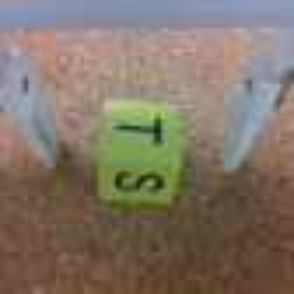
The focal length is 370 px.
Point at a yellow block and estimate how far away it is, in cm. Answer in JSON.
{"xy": [141, 159], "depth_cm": 15.0}
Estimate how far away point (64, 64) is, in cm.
22.8
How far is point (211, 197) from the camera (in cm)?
18.0
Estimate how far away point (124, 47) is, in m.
0.24
